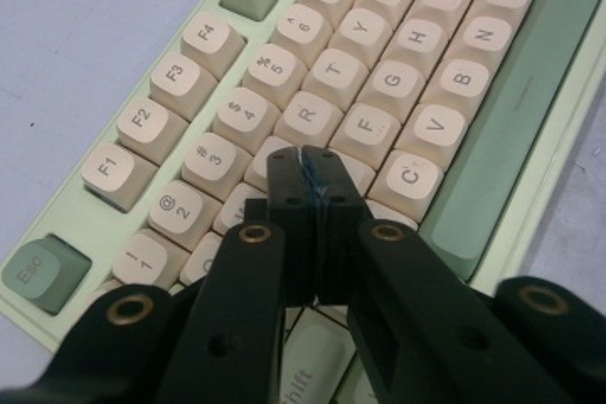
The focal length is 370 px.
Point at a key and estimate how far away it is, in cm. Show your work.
Position in the image: (116, 172)
Endpoints: (87, 157), (142, 190)
Size in pixels = √((142 − 87)² + (190 − 157)²) = 64 px
Actual size ≈ 2.0 cm
Depth = focal length × actual size ÷ size in pixels = 370 × 2.0 ÷ 64 = 11.6 cm
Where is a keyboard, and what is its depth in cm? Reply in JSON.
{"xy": [438, 88], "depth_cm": 11.6}
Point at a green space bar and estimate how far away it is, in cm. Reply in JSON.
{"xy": [460, 221], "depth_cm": 10.3}
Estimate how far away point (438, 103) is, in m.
0.115
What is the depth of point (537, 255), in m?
0.122
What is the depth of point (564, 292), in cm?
6.3
